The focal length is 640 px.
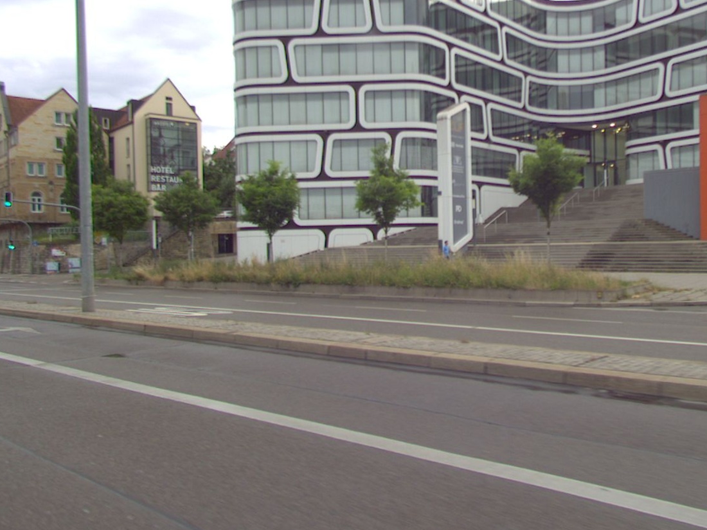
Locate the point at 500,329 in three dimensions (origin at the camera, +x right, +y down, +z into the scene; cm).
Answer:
(325, 139, 1390)

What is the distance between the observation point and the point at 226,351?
1172cm

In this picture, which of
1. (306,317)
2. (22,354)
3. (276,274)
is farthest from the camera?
(276,274)

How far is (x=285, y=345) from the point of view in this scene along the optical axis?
35.5 feet

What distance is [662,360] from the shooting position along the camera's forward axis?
29.5 feet

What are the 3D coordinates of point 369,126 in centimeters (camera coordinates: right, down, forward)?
(127, -1012, 4822)

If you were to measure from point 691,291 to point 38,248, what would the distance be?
6222cm

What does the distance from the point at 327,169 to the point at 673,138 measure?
30121mm

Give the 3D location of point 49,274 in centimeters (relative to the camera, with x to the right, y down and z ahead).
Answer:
(-2964, 87, 6635)

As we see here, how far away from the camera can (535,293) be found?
67.9 feet

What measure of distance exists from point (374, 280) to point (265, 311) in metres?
6.79

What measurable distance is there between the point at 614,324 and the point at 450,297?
28.2ft

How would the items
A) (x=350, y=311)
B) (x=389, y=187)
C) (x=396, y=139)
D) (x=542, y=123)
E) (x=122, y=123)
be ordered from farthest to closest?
(x=122, y=123)
(x=542, y=123)
(x=396, y=139)
(x=389, y=187)
(x=350, y=311)

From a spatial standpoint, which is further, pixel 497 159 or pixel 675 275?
pixel 497 159

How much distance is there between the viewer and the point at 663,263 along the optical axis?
96.0ft

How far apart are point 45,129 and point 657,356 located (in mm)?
78728

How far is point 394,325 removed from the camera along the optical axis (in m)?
15.2

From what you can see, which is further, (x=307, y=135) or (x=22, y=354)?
(x=307, y=135)

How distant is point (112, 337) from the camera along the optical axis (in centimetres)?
1393

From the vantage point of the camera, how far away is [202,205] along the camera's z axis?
39.9 m

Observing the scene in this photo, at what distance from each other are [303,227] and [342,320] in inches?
1296

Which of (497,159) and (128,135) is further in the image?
(128,135)

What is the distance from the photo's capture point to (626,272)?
1166 inches
